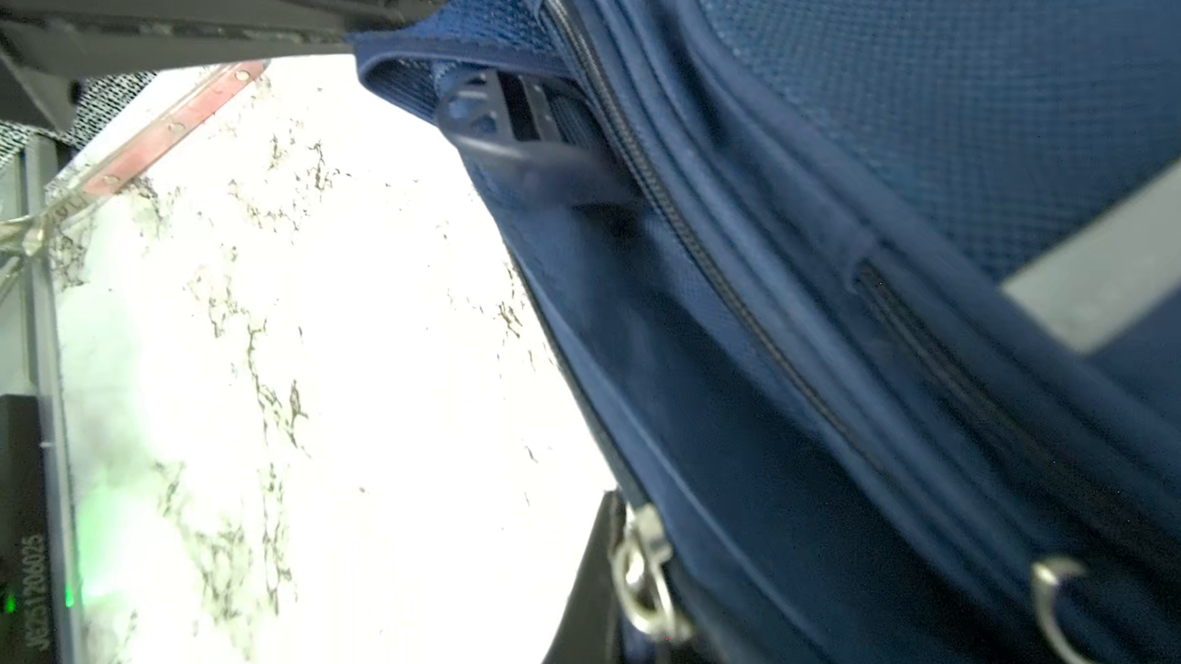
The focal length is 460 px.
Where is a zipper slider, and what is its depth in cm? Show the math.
Position in the image: (642, 550)
Opposite edges: (628, 510), (662, 640)
Size in the image = √((662 - 628)² + (640 - 510)²) = 134 px
Physical size ≈ 2.1 cm
Distance = focal length × physical size / size in the image = 460 × 2.1 / 134 = 7.2 cm
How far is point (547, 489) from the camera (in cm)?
13.5
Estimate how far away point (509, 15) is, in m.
0.12
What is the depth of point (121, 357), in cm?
21.7
